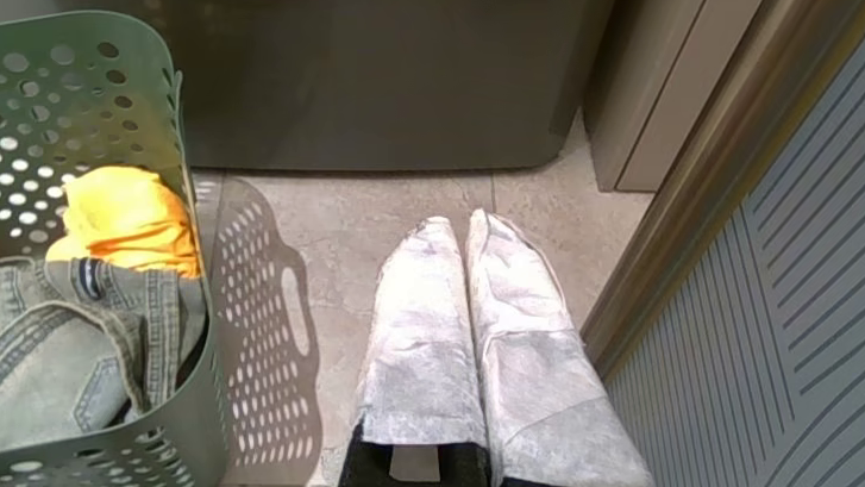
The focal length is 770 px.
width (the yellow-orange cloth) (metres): 0.124
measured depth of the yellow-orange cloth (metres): 0.751
